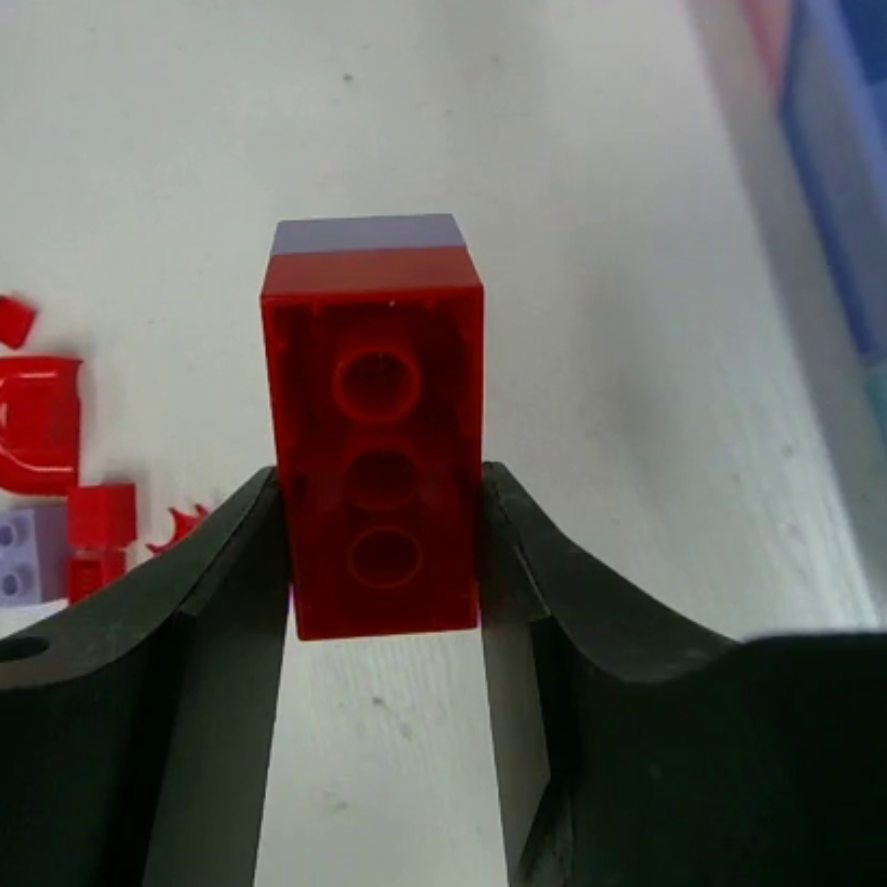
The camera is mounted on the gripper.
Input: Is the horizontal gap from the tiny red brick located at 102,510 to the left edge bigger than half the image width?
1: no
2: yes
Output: 1
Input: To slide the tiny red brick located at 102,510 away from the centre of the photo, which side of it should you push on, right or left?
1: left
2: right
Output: 2
